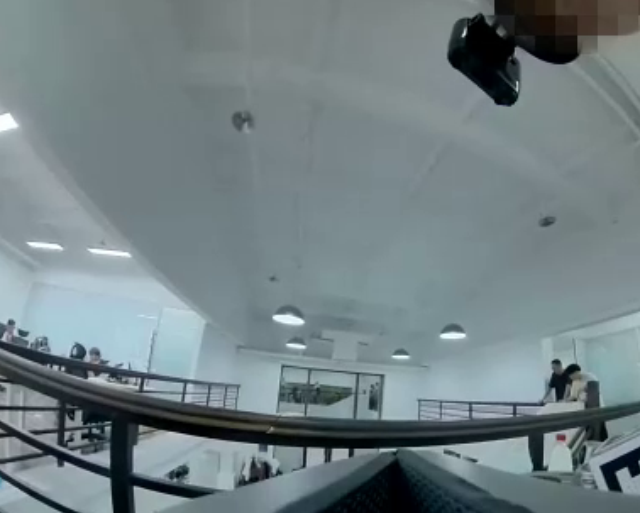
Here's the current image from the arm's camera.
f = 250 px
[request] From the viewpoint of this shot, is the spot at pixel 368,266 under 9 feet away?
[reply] No.
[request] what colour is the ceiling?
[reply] it's white, looking a bit grey in this light.
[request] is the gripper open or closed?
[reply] you can't really tell, since no clear pair of gripper jaws is in view.
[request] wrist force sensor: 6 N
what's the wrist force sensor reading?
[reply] 6 N
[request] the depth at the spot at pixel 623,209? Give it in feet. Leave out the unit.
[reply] 6.7
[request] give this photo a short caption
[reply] bright office mezzanine with dark railings
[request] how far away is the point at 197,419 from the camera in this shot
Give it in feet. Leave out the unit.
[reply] 1.9
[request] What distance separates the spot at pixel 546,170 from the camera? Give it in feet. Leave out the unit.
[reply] 7.5
